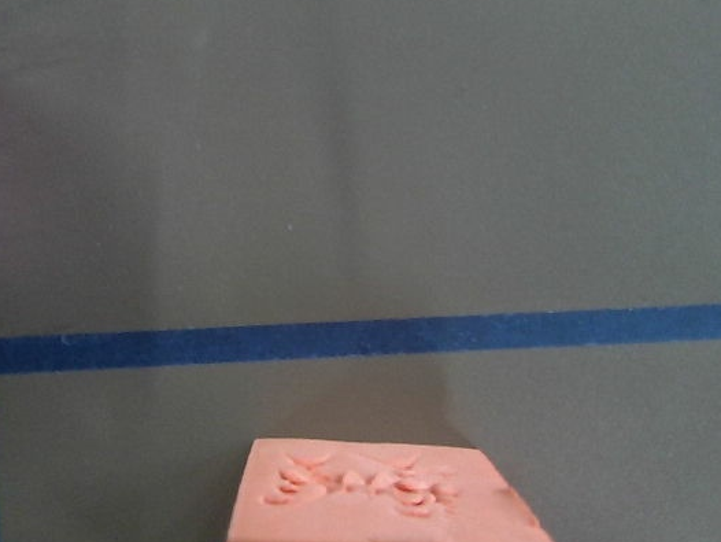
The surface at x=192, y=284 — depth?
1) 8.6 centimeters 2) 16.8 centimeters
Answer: 2) 16.8 centimeters
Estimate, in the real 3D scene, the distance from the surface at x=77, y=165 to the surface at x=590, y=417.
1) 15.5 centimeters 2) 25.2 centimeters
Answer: 1) 15.5 centimeters
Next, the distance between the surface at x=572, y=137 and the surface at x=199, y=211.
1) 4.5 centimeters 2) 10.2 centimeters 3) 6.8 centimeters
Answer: 2) 10.2 centimeters
